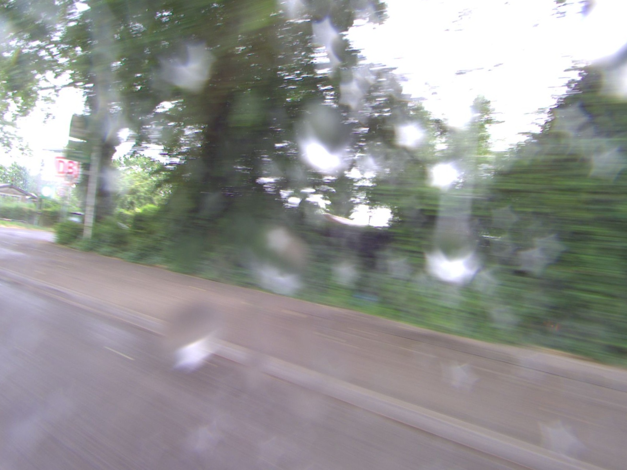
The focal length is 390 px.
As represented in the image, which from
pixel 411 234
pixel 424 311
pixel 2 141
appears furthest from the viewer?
pixel 2 141

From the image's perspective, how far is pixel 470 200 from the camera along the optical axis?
8.01 meters

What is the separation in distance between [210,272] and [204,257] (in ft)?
1.89

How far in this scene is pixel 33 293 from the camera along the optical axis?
766 cm

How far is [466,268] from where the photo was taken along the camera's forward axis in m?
7.65

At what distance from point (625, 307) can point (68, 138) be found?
685 inches

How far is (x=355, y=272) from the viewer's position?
934 centimetres

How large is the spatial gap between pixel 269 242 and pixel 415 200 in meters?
4.48

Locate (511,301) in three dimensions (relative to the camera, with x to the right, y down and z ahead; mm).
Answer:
(3630, 1178, 6973)

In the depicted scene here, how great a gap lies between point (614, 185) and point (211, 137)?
961cm

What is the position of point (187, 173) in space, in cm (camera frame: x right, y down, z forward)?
(-412, -195, 1288)

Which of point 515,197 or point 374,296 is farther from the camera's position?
point 374,296

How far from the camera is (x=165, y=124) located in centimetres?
866

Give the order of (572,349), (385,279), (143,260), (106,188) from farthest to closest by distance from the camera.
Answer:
(106,188)
(143,260)
(385,279)
(572,349)

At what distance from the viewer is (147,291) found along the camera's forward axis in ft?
27.5

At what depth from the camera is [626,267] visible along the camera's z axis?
6209 millimetres

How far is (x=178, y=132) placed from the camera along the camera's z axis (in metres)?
8.57

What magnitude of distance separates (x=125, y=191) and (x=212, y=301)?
4235 centimetres

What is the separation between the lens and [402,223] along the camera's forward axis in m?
8.80

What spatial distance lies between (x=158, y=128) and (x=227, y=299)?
12.7ft

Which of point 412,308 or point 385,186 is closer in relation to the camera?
point 412,308

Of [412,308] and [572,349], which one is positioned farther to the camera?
[412,308]

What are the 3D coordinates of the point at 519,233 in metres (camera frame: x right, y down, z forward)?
(4.09, -0.03, 7.58)
